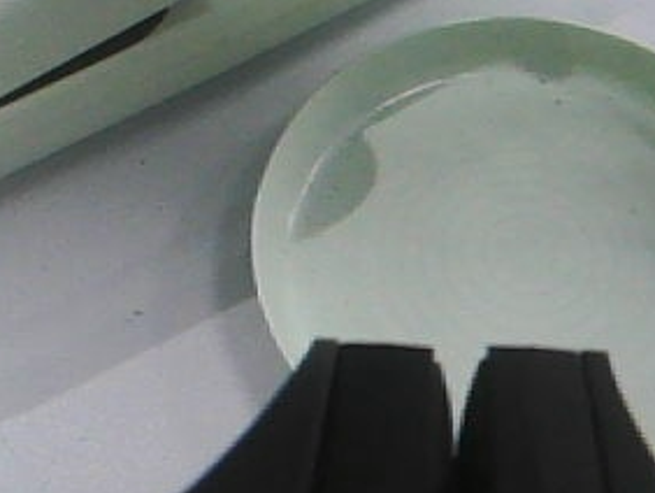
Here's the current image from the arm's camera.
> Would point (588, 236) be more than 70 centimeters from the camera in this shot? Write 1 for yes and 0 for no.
0
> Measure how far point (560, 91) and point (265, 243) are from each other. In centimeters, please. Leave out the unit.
13
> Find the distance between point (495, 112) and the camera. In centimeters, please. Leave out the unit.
41
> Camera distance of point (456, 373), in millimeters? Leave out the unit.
365
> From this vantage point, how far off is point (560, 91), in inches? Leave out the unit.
17
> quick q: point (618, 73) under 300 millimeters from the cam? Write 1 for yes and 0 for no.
0
